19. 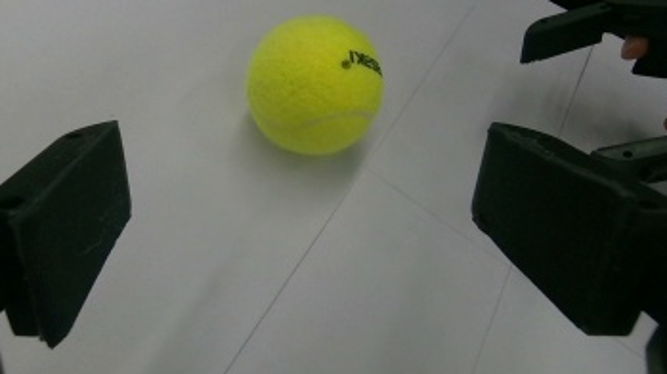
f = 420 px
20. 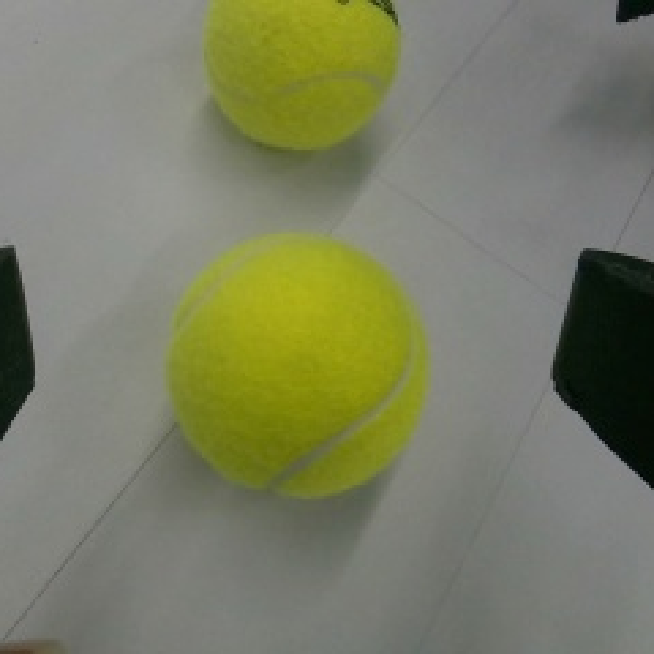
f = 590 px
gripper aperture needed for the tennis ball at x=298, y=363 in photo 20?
Approx. 6.1 cm

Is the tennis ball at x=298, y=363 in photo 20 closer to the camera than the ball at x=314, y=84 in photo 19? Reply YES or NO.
YES

